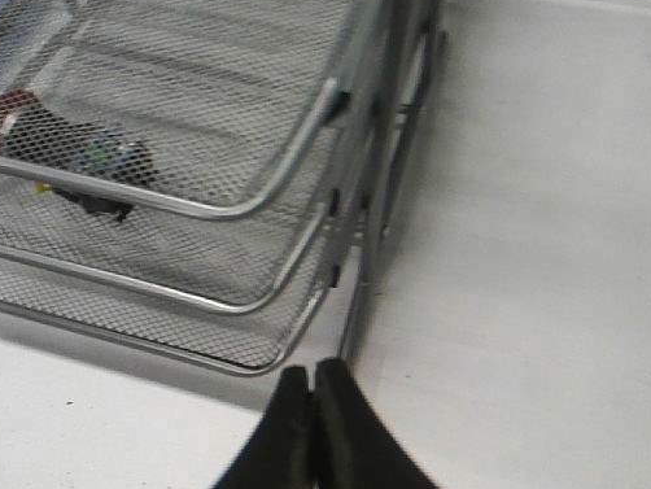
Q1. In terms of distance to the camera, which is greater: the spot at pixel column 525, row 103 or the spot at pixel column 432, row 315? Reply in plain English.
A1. The spot at pixel column 525, row 103 is the farther one.

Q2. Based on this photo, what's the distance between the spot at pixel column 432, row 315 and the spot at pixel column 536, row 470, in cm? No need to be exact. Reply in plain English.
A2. Somewhere around 9 centimeters.

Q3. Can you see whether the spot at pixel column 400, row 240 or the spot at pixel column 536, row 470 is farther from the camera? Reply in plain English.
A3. Looks like the spot at pixel column 400, row 240.

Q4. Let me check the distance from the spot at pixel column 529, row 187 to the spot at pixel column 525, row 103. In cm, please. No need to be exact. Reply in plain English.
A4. Estimated: 7 centimeters.

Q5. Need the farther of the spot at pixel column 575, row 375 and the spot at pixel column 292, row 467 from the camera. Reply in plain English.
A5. The spot at pixel column 575, row 375 is more distant.

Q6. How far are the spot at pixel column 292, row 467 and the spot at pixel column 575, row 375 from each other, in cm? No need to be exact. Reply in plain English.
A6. It comes to 31 centimeters.

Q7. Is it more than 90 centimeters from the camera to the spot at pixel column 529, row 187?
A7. No

